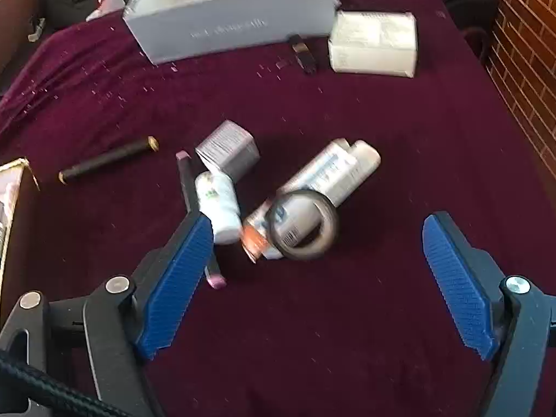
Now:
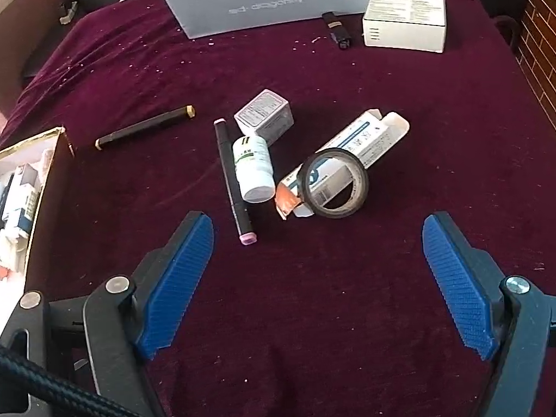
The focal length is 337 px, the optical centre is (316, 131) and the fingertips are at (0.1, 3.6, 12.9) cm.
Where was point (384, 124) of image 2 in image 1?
[353, 157]
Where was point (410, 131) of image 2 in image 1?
[381, 163]
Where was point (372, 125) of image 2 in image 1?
[340, 159]
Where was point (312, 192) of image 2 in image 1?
[280, 233]
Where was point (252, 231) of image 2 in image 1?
[221, 274]
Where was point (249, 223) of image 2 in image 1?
[218, 267]
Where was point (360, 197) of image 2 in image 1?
[330, 236]
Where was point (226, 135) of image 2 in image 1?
[190, 170]
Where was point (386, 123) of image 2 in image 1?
[355, 156]
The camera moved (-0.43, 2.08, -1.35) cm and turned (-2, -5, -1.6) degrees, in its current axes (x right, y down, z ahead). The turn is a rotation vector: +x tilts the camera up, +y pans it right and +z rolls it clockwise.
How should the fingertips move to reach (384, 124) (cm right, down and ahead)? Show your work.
Match in image 1: (353, 157)
Lens distortion: small
With the camera's turn undone = (353, 157) rotated by (2, 5, 1.6) degrees = (382, 147)
Shift in y = 147 - 124 = 23 px
Pixels from centre = 147 - 131 = 16 px
Depth = (focal length * move down - pixels from centre * move ahead) / shift = (337 * 2.08 - 16 * (-1.35)) / 23 = (700.96 - (-21.6)) / 23 = 722.56 / 23 = 31.4 cm
Right of the camera = (x - centre x) * depth / focal length = (384 - 316) * 31.4 / 337 = 6.3 cm
Down from the camera = (y - centre y) * depth / focal length = (124 - 131) * 31.4 / 337 = -0.7 cm
Offset = (right, down, depth) - fingertips = (6.3, -0.7, 31.4) - (0.1, 3.6, 12.9) = (6.2, -4.3, 18.5) cm
Would the fingertips close on that exact spot? no
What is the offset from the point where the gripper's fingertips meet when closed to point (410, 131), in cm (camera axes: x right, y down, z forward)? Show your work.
Match in image 1: (381, 163)
Lens distortion: small
With the camera's turn undone = (381, 163) rotated by (2, 5, 1.6) degrees = (411, 154)
Shift in y = 154 - 131 = 23 px
Pixels from centre = 154 - 131 = 23 px
Depth = (focal length * move down - pixels from centre * move ahead) / shift = (337 * 2.08 - 23 * (-1.35)) / 23 = (700.96 - (-31.05)) / 23 = 732.01 / 23 = 31.8 cm
Right of the camera ~ 9.1 cm
Down from the camera ~ 0.0 cm
Offset = (right, down, depth) - fingertips = (9.1, 0.0, 31.8) - (0.1, 3.6, 12.9) = (9.0, -3.6, 18.9) cm
Would the fingertips close on that exact spot? no
